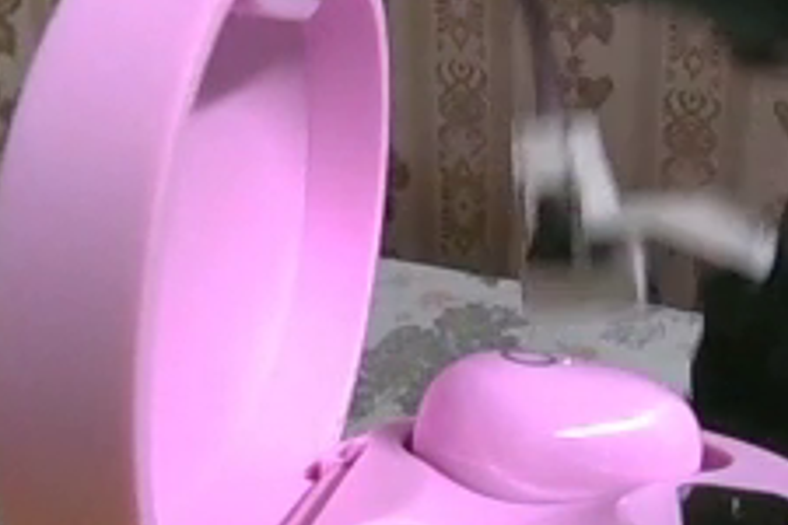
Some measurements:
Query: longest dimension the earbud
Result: around 0.020 meters
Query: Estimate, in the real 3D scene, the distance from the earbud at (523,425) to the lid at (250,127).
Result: It's about 0.028 meters.
